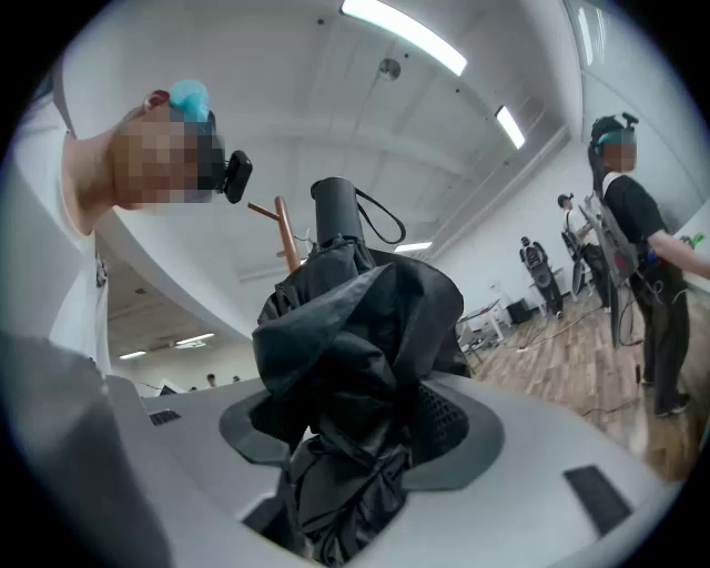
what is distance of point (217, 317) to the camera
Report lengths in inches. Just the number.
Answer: 94.7
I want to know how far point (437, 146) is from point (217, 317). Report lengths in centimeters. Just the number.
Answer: 524.9
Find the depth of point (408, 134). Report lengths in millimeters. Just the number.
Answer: 2337
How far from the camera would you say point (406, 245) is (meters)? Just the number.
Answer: 4.155
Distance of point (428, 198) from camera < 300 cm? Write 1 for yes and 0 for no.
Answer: 0
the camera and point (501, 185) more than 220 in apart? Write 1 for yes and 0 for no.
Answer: 0
